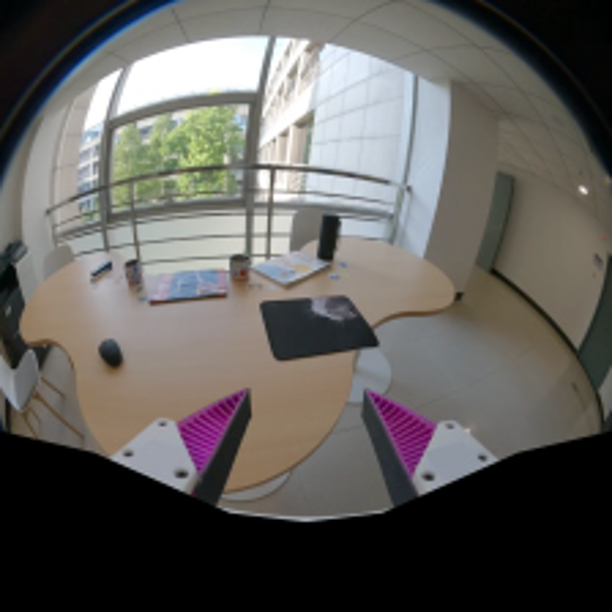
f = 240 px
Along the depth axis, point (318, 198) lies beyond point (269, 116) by 0.52 metres.
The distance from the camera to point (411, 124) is 1.75 metres.
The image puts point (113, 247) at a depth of 1.73 metres.
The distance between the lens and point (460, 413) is 1.22 metres.
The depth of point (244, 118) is 1.50 metres.
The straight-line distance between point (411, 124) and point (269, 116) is 1.44 metres.
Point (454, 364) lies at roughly 1.62 metres from the camera.
